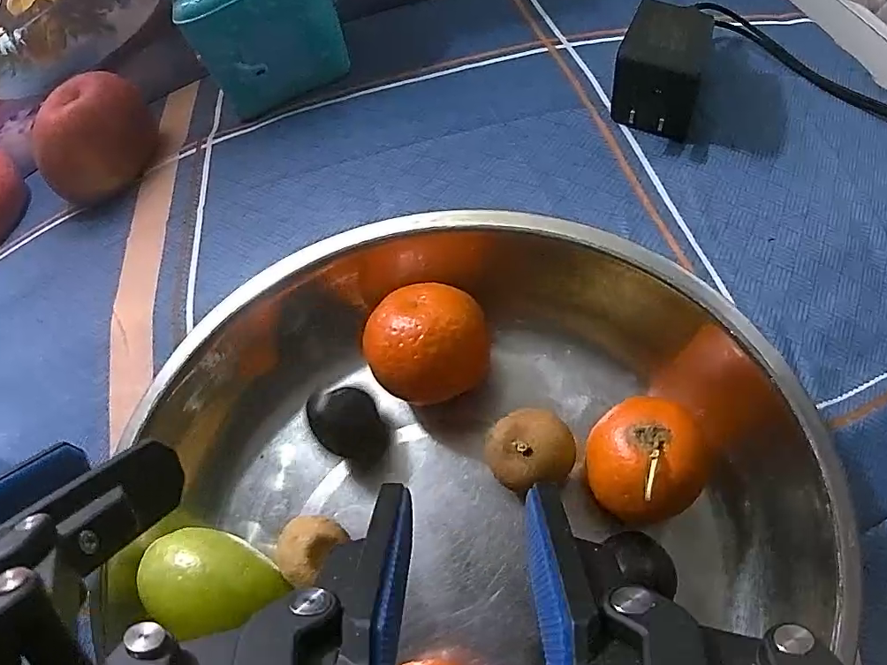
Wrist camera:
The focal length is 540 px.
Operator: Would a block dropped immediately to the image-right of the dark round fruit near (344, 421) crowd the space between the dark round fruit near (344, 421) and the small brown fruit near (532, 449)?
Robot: Yes
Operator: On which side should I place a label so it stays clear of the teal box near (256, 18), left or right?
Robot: Right
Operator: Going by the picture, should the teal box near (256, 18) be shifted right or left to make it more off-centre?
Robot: Left
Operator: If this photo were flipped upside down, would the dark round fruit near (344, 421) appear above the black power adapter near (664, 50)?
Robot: Yes
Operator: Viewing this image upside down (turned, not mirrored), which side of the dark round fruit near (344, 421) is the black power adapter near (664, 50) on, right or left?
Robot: Left
